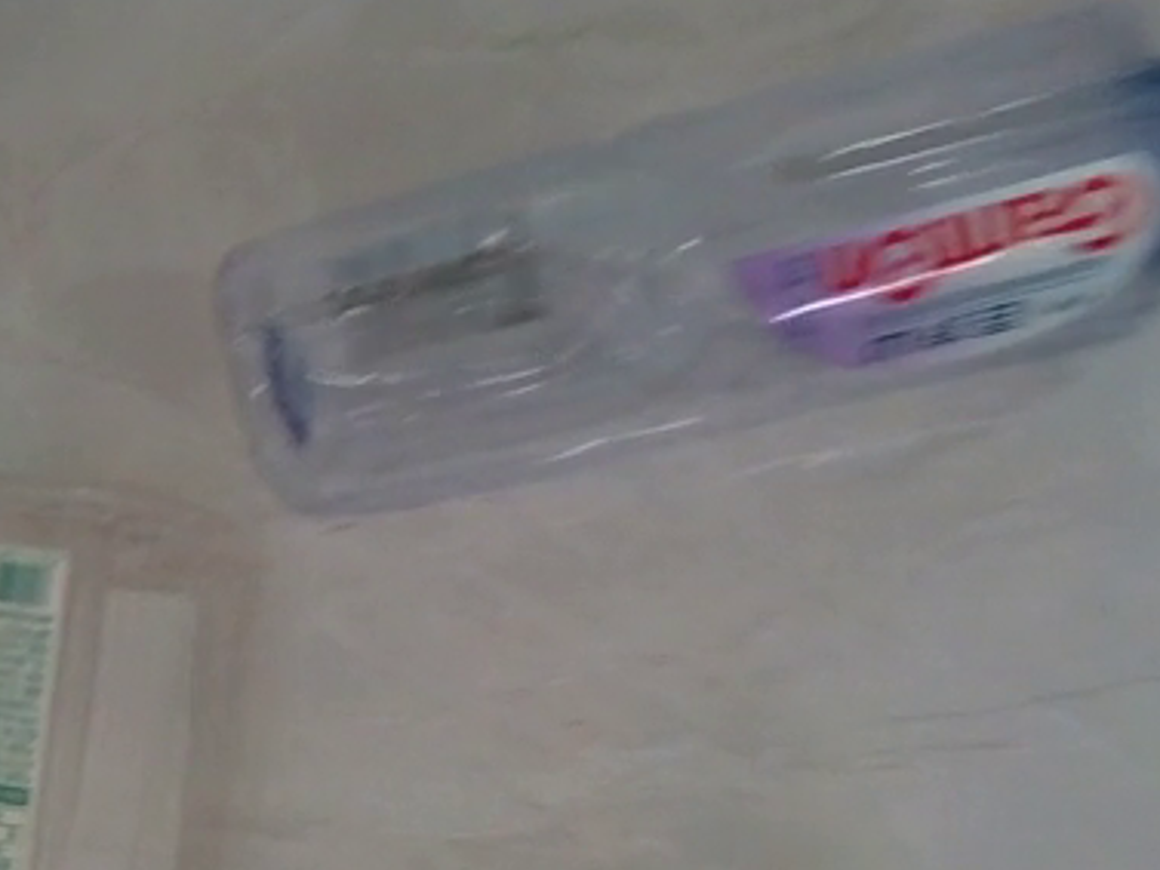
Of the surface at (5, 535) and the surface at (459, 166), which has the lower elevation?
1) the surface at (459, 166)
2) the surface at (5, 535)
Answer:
1
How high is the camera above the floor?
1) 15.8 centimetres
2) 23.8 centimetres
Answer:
2
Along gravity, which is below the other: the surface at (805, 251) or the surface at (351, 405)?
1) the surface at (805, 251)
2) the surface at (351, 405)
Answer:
2
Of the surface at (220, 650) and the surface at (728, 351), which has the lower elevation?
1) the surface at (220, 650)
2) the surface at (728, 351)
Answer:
1
